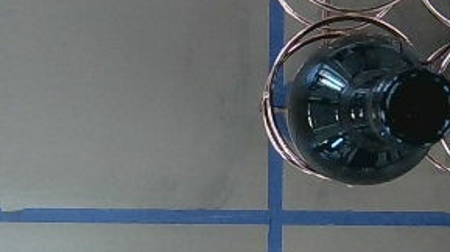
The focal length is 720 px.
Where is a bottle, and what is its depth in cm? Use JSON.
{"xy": [369, 109], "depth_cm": 25.3}
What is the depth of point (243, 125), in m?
0.493
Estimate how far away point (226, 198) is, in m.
0.496
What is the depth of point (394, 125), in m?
0.237
